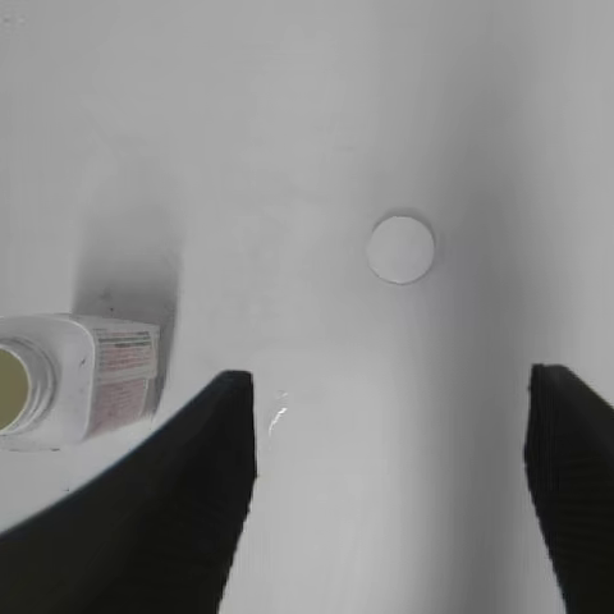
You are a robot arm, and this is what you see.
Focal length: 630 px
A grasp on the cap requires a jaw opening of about four centimetres.
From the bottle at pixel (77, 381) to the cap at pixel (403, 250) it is eighteen centimetres.
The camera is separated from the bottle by twenty-seven centimetres.
